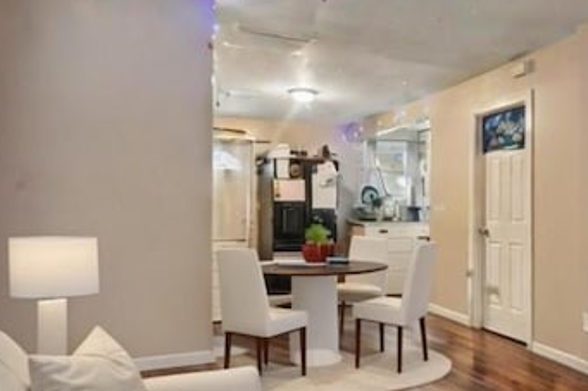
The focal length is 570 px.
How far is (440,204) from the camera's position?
5.98 m

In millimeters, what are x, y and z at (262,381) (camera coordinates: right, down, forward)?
(-185, 1212, 3819)

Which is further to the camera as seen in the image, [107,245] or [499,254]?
[499,254]

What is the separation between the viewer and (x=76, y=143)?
3884mm

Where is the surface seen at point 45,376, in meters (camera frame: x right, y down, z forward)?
(-0.64, 0.48, 1.65)

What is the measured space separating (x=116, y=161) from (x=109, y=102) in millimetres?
381

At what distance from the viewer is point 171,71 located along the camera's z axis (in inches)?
160

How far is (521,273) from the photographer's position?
15.2ft

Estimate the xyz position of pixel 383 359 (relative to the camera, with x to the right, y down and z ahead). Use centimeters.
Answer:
(68, 123, 424)

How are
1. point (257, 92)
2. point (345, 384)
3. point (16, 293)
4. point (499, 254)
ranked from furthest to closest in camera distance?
1. point (257, 92)
2. point (499, 254)
3. point (345, 384)
4. point (16, 293)

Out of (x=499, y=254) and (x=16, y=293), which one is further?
(x=499, y=254)

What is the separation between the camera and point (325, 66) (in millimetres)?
5288

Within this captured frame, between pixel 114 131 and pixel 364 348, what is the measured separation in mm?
2460

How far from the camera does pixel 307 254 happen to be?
15.1 ft

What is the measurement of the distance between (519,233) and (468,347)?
106 centimetres

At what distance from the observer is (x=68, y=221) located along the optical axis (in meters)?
3.85

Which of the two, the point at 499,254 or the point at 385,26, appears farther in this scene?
the point at 499,254

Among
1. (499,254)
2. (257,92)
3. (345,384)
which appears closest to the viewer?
(345,384)

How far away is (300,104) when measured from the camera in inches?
276

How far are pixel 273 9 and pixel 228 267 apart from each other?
1.76 meters

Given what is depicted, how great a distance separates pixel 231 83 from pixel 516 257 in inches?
129

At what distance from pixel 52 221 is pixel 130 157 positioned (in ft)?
1.96

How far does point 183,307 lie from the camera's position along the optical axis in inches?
159
